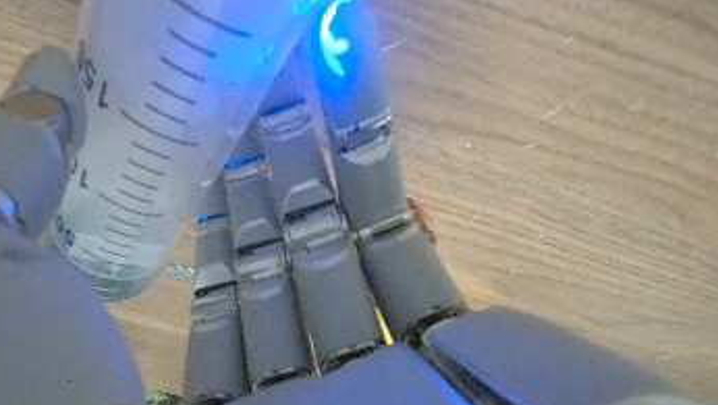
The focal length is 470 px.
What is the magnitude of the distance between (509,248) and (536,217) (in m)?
0.023

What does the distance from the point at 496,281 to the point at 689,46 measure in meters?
0.134

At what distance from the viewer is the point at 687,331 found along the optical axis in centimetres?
30.9

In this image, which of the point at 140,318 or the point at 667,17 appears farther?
the point at 140,318

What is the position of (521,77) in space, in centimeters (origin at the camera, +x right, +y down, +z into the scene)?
(5.4, -3.9, 18.5)

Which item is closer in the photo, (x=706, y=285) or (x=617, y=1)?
(x=617, y=1)

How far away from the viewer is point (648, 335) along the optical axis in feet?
1.033

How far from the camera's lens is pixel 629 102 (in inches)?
7.63

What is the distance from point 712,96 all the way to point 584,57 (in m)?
0.048

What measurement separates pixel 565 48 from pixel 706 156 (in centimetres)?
7.8

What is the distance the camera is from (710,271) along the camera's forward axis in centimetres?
26.5

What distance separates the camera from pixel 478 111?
7.71 inches

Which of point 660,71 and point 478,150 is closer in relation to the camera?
point 660,71

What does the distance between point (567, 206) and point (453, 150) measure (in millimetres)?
62

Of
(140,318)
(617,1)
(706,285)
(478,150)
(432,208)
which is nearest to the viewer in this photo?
(617,1)

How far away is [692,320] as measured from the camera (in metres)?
0.300

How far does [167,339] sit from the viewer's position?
0.366 meters

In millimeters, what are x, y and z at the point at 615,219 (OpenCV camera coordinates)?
(111, 9, 239)

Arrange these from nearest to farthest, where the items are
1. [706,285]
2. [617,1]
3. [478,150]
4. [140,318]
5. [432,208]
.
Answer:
[617,1] → [478,150] → [432,208] → [706,285] → [140,318]

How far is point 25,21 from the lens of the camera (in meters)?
0.163

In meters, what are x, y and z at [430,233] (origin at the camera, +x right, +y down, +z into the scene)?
(0.032, 0.015, 0.237)

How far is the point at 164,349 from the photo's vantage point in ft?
1.246

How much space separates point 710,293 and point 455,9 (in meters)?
0.211
